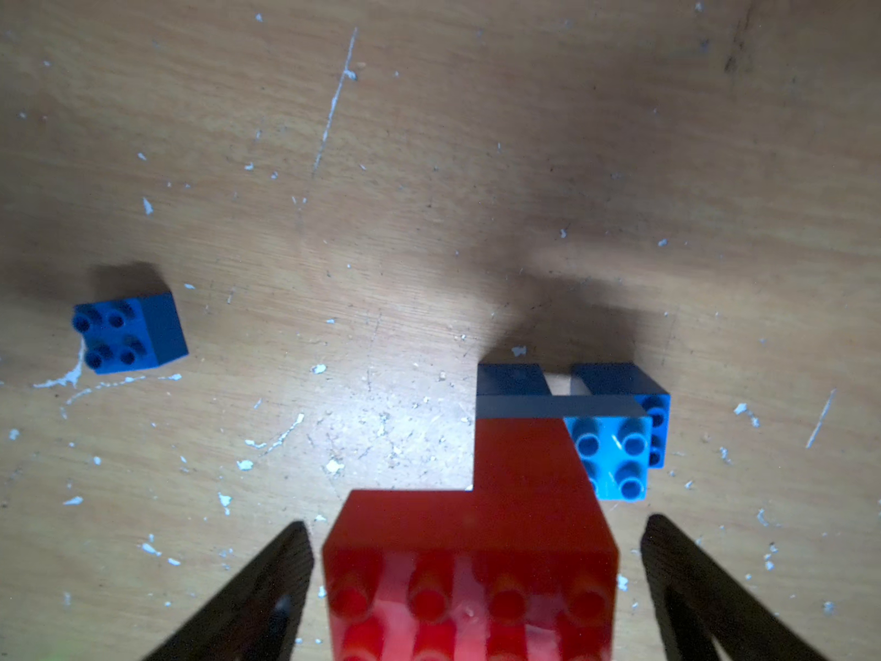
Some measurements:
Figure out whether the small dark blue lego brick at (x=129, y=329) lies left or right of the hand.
left

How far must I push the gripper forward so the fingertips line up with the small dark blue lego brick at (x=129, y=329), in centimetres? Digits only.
8.6

